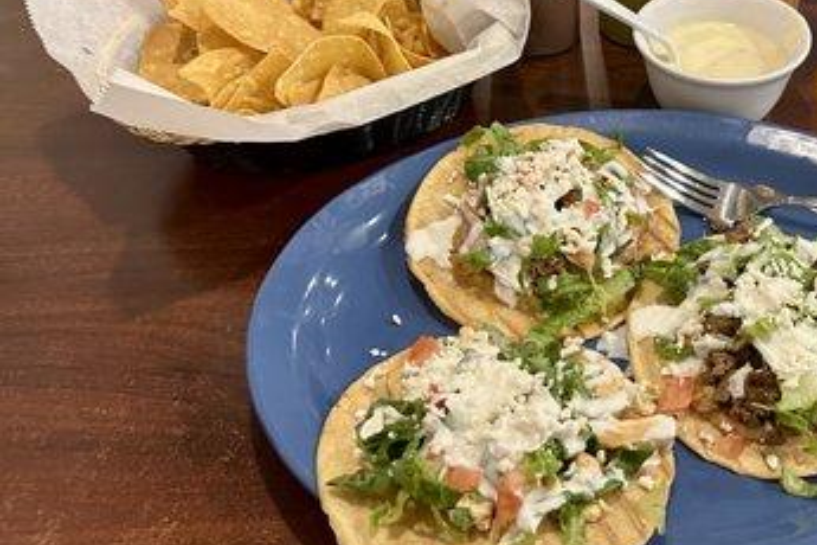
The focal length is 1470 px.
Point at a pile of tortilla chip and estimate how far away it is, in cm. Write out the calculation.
Location: (287, 36)
Opposite edges: (140, 55), (422, 15)
Size in the image = √((422 - 140)² + (55 - 15)²) = 285 px
True size ≈ 16.0 cm
Depth = focal length × true size / size in the image = 1470 × 16.0 / 285 = 82.5 cm
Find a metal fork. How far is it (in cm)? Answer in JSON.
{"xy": [756, 200], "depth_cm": 77.7}
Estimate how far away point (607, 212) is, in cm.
76.1
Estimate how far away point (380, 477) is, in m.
0.646
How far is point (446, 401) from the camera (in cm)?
66.7
